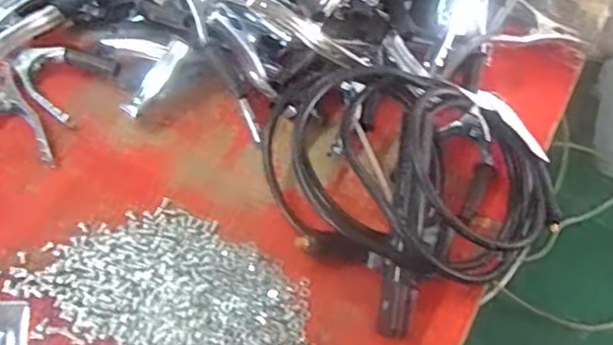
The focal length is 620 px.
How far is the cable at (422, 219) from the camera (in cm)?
57.5
